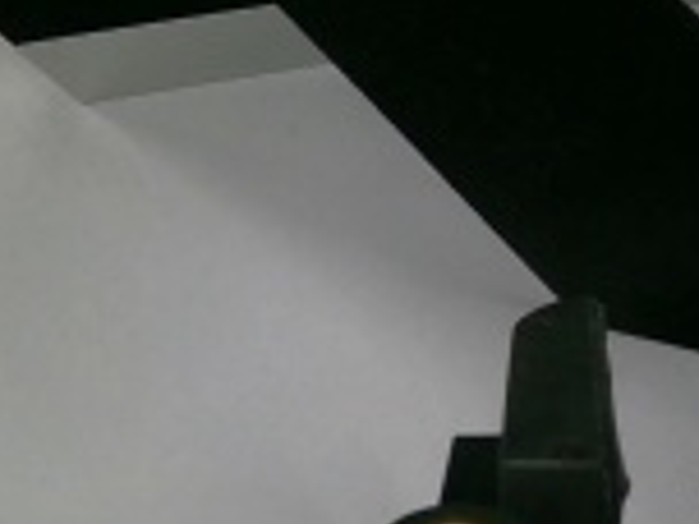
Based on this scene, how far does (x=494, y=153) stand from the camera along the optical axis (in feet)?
0.54

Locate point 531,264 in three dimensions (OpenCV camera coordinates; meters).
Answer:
(0.033, 0.000, 0.180)

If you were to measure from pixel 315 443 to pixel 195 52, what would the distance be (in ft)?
0.28

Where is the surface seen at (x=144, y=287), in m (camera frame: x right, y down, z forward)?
(-0.038, 0.005, 0.209)

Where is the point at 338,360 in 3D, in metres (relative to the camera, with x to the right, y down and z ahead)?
(-0.001, 0.019, 0.193)

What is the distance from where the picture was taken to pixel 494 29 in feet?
0.49

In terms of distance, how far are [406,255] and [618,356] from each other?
4.7 cm

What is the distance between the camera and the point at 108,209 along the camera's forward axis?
0.22 m

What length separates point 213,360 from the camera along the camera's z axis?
19.9cm

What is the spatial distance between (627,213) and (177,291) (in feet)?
0.30

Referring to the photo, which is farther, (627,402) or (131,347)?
(131,347)

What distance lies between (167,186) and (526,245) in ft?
0.26

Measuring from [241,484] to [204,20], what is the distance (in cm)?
9.1

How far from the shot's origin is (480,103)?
15.9 cm

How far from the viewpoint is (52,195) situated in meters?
0.22

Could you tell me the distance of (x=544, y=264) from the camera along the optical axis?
0.18m

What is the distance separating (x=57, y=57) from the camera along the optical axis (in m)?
0.22

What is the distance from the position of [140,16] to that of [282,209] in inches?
1.77

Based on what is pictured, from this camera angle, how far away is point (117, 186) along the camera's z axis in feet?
0.72
